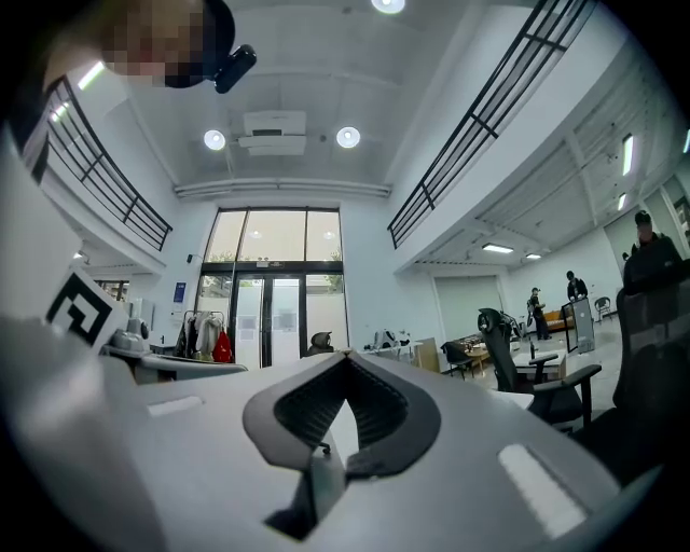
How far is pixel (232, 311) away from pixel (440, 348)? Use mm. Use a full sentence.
Measured in 3D, the distance from pixel (232, 311) to pixel (440, 348) is 4645 mm.
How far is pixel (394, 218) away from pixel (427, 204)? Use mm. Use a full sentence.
Measured in 3D, the distance from pixel (394, 218) to pixel (427, 204) is 1431 mm.
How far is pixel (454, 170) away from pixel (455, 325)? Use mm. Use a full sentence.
Measured in 3D, the distance from pixel (454, 170) to pixel (455, 325) is 3461 mm.
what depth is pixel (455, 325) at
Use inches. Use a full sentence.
The camera is separated from pixel (455, 325) by 139.9 in.
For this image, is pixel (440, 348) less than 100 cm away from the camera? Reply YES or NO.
NO.
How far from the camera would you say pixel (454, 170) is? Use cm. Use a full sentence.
Pixel (454, 170) lies at roughly 196.5 cm from the camera.
